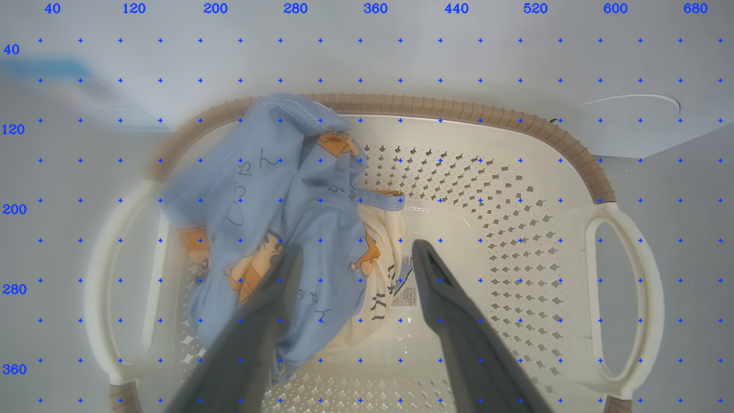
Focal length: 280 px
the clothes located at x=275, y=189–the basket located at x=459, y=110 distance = 0.119 m
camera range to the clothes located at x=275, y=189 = 0.142 m
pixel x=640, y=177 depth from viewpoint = 0.310 m
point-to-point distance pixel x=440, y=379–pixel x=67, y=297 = 0.372 m
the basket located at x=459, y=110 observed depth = 0.174 m
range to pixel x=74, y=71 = 0.180 m
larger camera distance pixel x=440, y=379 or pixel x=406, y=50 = Pixel x=440, y=379
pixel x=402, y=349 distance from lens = 0.261 m
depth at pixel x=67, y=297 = 0.267 m
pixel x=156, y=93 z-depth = 0.208 m
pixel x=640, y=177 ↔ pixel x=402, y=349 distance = 0.328 m
